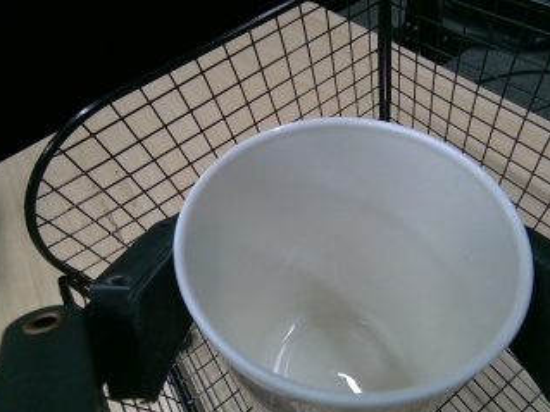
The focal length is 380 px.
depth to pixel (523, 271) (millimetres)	63
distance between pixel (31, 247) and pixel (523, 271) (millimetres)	379
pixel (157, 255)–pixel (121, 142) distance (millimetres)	364
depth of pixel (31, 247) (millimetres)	341
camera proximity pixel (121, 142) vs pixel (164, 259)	pixel (164, 259)
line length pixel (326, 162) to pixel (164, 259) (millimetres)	44
